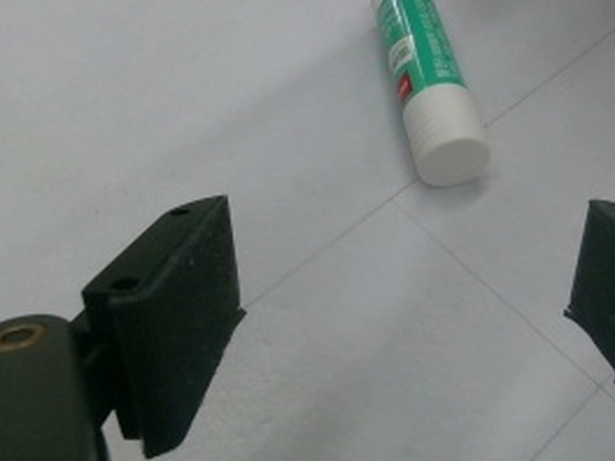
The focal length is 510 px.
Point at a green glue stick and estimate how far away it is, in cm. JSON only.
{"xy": [443, 122], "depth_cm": 16.7}
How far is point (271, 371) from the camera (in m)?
0.155
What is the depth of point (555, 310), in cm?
16.1
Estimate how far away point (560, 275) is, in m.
0.167
